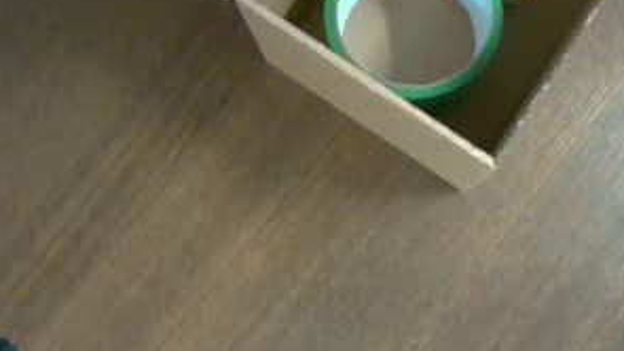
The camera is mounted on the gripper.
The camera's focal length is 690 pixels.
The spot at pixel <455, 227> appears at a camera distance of 374 mm.
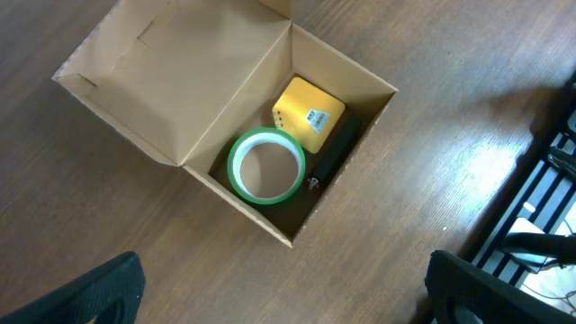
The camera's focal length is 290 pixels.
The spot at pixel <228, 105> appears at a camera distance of 298 mm.
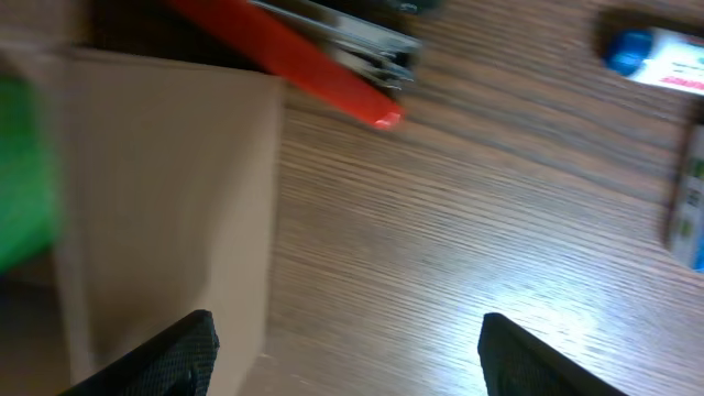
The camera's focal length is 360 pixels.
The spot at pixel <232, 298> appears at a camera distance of 142 mm.
